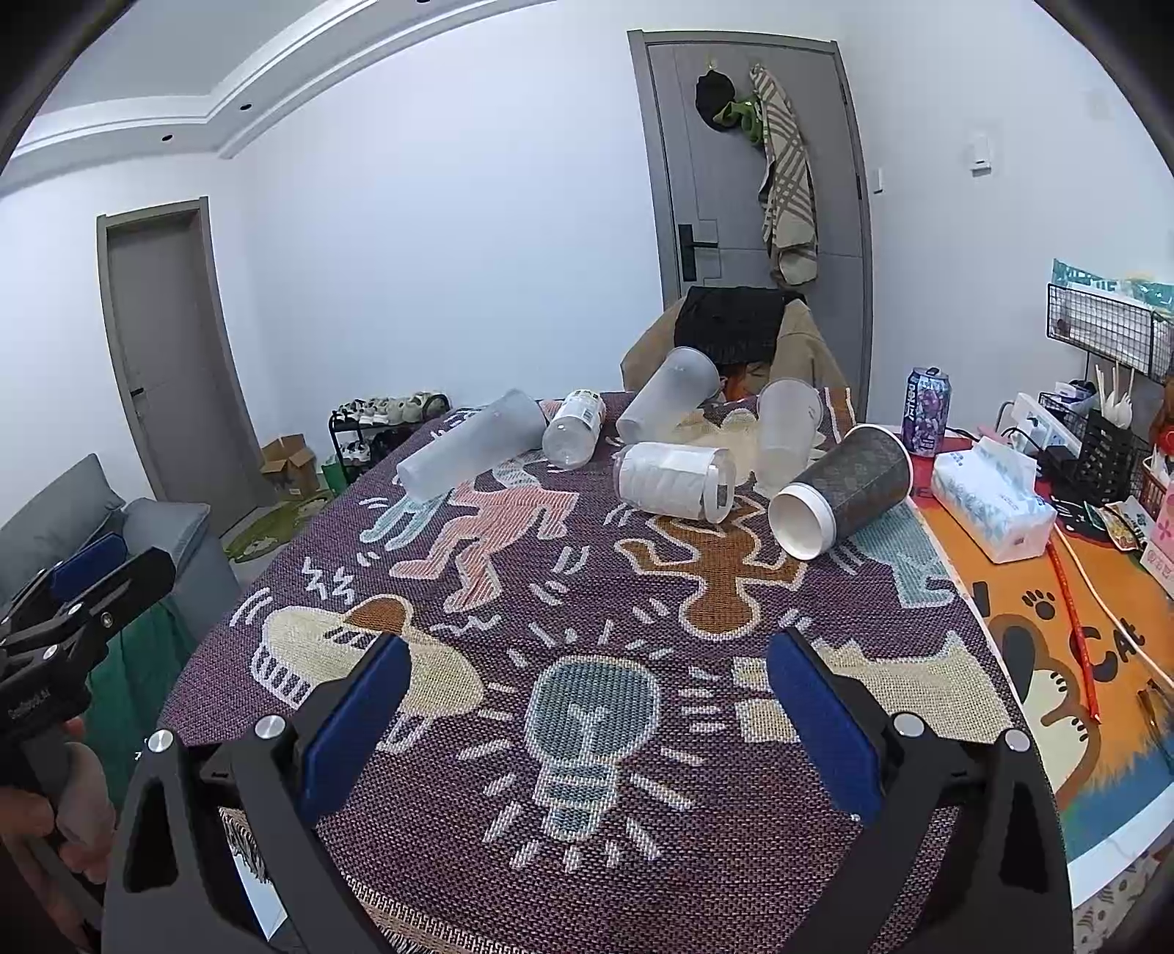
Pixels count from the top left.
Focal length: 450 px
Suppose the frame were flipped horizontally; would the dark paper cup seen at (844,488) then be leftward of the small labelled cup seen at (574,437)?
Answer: yes
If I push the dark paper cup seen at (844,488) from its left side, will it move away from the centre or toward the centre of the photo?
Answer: away from the centre
